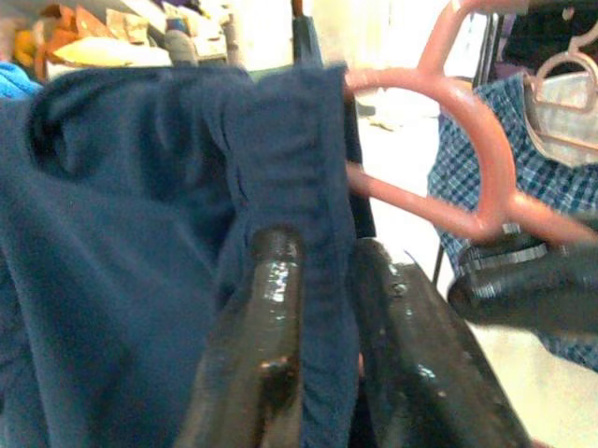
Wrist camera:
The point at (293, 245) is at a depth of 9.0 cm.
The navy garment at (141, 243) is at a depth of 16.6 cm.
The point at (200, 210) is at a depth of 15.0 cm.
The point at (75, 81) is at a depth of 15.3 cm.
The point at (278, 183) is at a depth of 12.2 cm.
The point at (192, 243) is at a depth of 15.4 cm.
